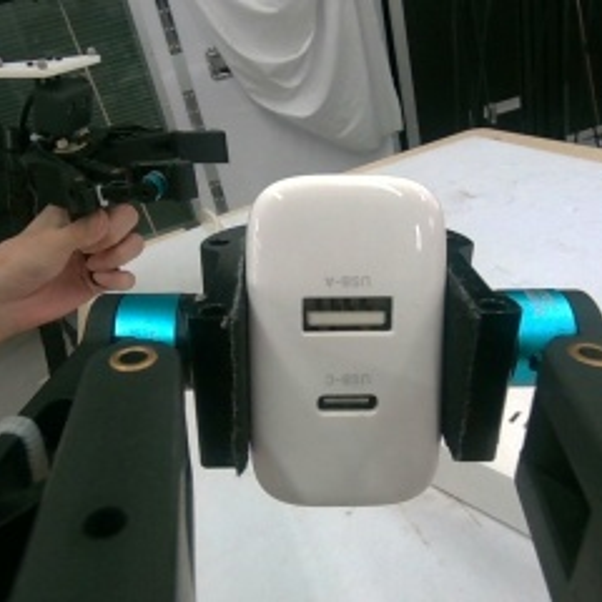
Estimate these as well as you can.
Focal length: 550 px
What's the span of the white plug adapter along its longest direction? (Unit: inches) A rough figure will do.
The estimated length of the white plug adapter is 2 in.
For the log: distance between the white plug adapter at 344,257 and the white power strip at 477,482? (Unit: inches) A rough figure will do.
The segment joining the white plug adapter at 344,257 and the white power strip at 477,482 has a length of 6 in.
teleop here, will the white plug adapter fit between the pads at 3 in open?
yes
